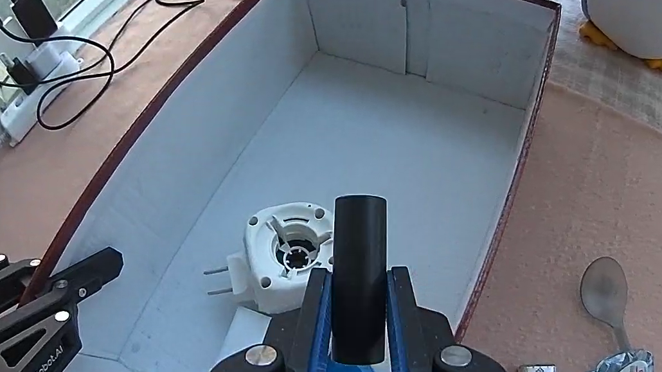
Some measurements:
Prompt: Distance of the black tube from the lens? No need to be exact.
Response: around 5 inches

